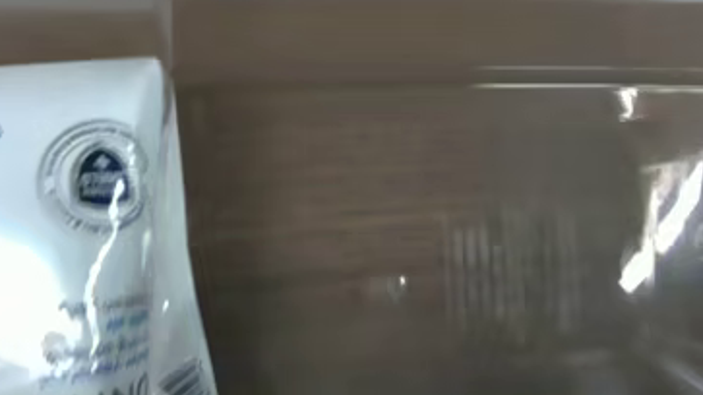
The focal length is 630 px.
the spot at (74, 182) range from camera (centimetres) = 12.6
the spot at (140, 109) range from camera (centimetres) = 13.2
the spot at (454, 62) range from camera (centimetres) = 18.9
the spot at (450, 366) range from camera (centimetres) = 18.6
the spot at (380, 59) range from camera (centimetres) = 18.5
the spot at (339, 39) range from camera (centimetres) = 18.4
